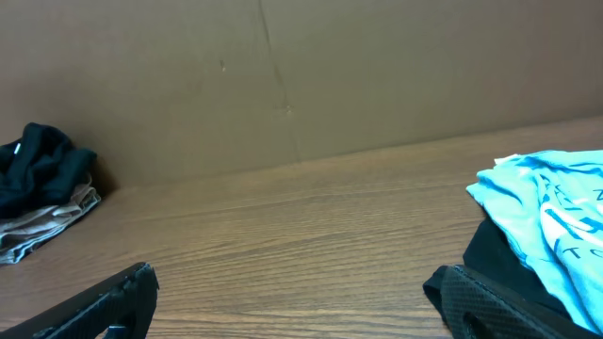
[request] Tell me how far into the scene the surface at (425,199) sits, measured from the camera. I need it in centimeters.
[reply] about 43 centimeters
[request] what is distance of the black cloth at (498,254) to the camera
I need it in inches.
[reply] about 11 inches
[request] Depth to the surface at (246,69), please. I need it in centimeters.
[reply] about 57 centimeters
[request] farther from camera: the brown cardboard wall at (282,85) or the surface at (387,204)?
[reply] the brown cardboard wall at (282,85)
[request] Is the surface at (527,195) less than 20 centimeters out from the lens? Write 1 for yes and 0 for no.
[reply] 0
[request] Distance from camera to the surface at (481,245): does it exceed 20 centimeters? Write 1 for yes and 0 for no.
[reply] 1
